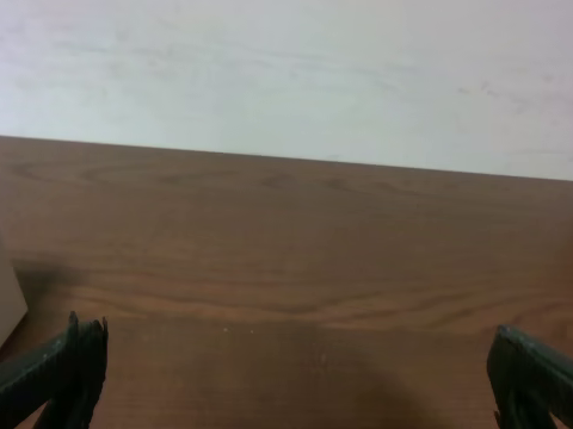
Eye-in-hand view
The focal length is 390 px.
From the viewpoint of this photo, point column 558, row 113 is 57.6 cm away.
From the viewpoint of this photo, the pale wall near column 276, row 72 is 55.4 cm away.
From the viewpoint of this photo, point column 245, row 346 is 30.1 cm away.
From the viewpoint of this photo, point column 472, row 221 is 49.5 cm away.
From the viewpoint of this photo, point column 203, row 321 is 31.9 cm away.
From the viewpoint of this photo, point column 185, row 293 is 34.5 cm away.
Along the camera's viewing axis, point column 310, row 390 is 27.2 cm out.
In this image, the depth of point column 240, row 296 is roughly 34.6 cm.
